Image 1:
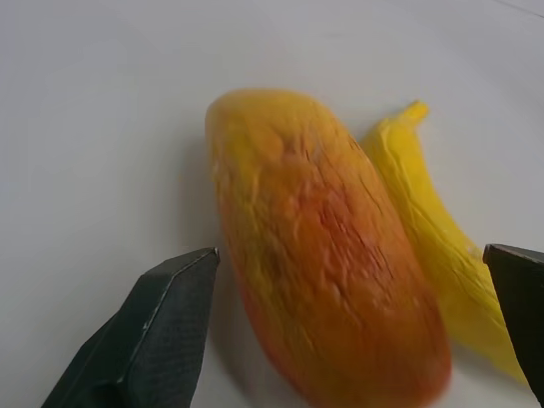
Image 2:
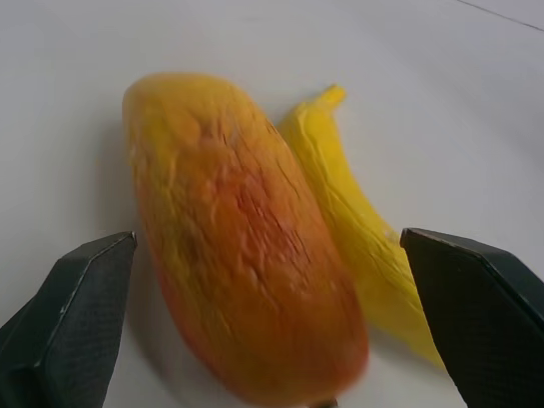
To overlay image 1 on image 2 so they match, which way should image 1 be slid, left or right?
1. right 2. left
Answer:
2
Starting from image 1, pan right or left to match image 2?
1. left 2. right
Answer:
2
